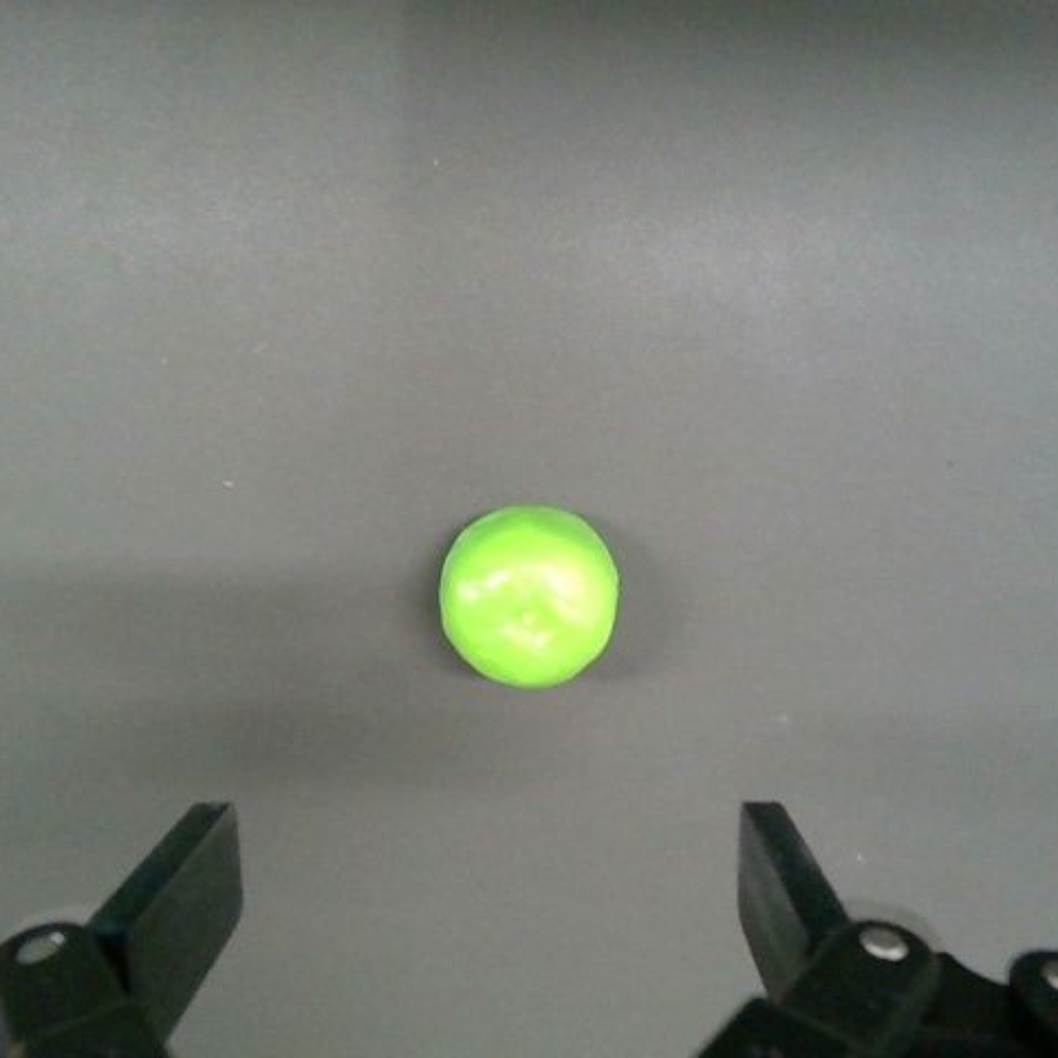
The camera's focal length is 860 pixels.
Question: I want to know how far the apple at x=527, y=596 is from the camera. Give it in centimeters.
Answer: It's 34.3 cm away.

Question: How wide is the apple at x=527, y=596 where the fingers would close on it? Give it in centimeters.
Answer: Around 7.4 cm across.

